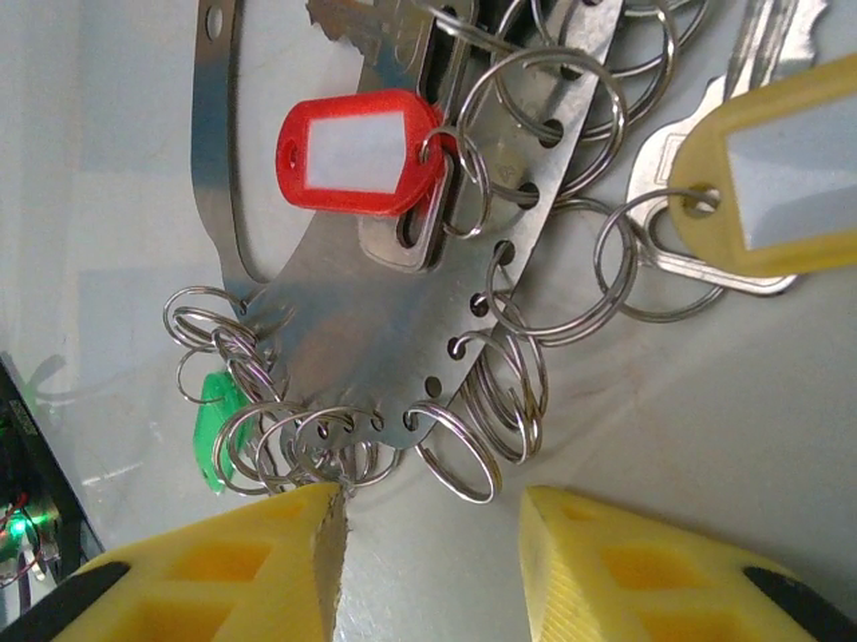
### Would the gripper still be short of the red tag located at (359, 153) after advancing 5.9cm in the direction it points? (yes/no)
no

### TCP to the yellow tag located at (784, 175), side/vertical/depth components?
right 4cm, up 6cm and back 1cm

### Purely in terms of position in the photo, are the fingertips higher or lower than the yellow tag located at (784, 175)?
lower

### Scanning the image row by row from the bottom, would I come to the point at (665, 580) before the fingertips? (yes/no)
yes

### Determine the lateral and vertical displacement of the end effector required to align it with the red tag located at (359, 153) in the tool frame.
left 1cm and up 6cm

